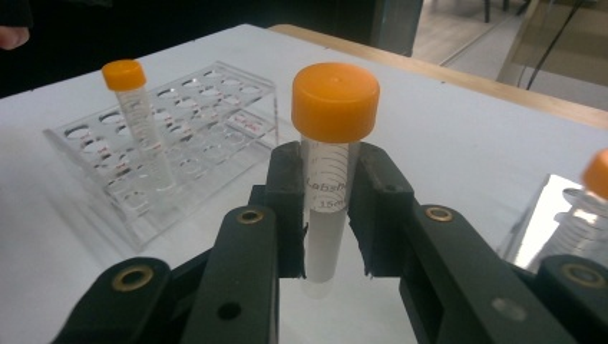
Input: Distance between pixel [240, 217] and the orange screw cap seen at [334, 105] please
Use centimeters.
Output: The distance separating pixel [240, 217] and the orange screw cap seen at [334, 105] is roughly 3.2cm.
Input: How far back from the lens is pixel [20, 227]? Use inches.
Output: The distance between the lens and pixel [20, 227] is 9.5in.
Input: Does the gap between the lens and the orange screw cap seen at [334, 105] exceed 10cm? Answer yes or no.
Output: No.
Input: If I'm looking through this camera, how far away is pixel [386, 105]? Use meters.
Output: The distance from the camera to pixel [386, 105] is 0.383m.
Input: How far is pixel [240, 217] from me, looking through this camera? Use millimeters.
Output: Pixel [240, 217] appears at a camera distance of 70mm.
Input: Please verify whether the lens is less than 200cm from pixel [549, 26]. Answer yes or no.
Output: Yes.
